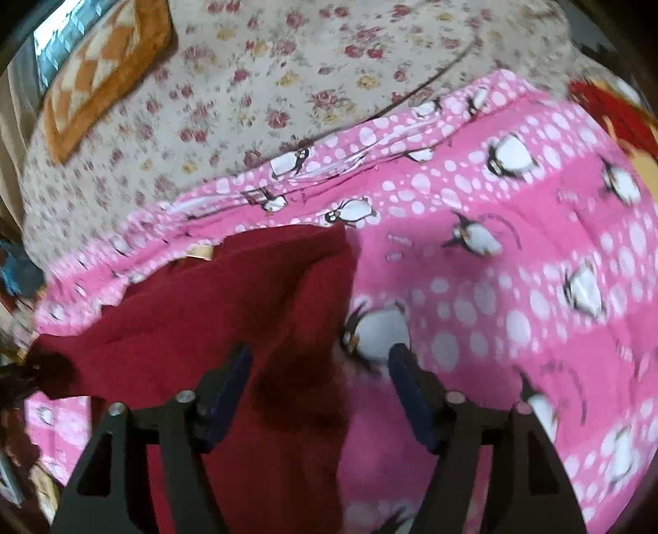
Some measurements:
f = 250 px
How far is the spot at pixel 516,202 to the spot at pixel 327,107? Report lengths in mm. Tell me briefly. 227mm or so.
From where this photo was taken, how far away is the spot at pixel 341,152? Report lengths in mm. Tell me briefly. Roughly 250mm from the viewpoint.
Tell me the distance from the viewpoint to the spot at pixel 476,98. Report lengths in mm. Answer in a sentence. I'd estimate 188mm.
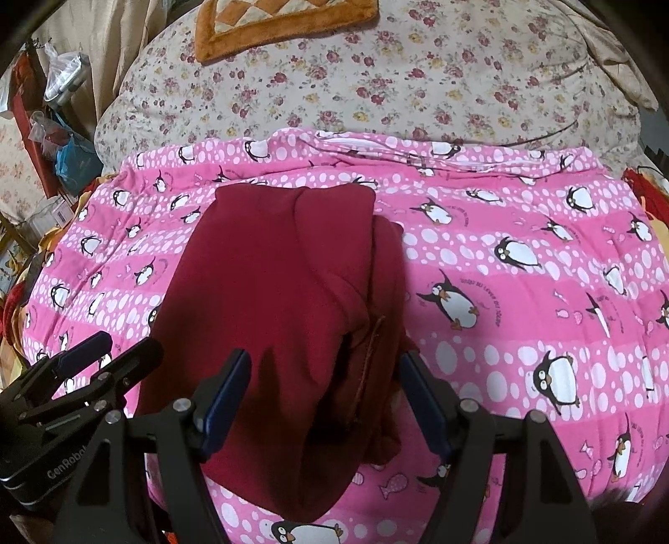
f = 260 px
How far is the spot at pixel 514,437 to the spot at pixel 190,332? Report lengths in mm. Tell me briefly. 192mm or so.
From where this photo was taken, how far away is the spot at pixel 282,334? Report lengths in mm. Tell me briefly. Roughly 145mm from the viewpoint.
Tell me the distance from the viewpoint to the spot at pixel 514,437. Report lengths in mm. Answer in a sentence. I'd estimate 54mm.
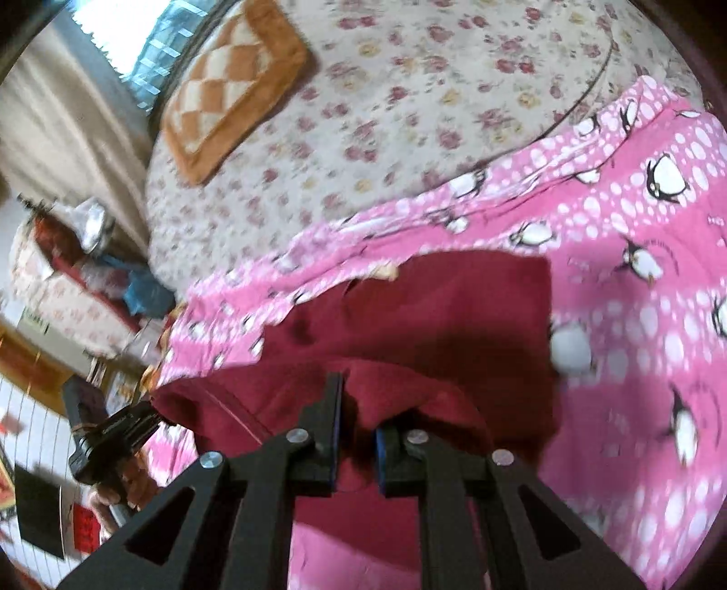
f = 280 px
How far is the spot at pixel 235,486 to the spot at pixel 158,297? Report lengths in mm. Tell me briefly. 1247mm or so.
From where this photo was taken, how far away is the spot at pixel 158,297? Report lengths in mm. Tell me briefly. Roughly 1007mm from the viewpoint.
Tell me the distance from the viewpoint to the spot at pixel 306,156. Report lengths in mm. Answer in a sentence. I'd estimate 395mm.
